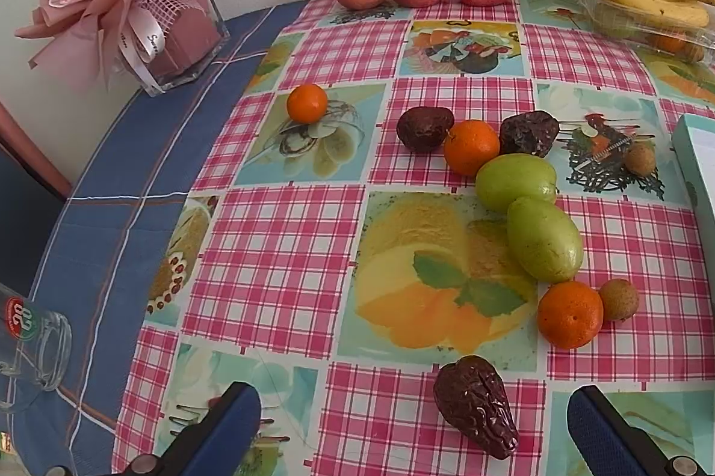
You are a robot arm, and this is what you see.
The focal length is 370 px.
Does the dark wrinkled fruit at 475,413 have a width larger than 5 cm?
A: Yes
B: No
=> B
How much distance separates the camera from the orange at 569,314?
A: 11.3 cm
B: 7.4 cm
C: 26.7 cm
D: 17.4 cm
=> D
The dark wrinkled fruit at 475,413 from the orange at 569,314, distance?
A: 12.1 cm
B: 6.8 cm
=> B
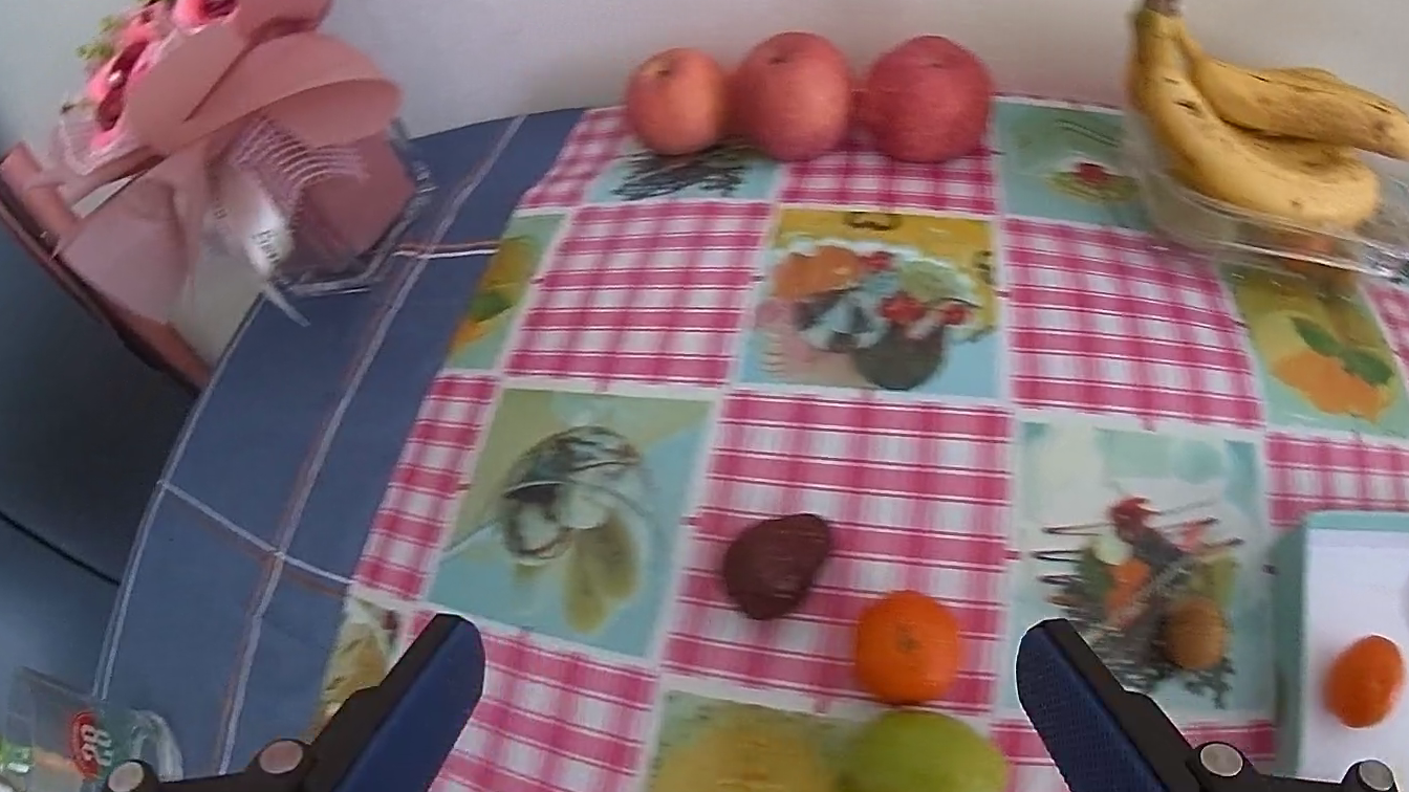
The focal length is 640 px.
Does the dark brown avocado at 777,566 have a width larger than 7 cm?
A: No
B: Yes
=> A
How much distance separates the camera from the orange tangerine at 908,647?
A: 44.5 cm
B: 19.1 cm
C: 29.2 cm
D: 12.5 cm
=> B
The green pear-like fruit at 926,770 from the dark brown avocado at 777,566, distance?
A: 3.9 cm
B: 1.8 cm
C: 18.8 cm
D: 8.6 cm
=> D
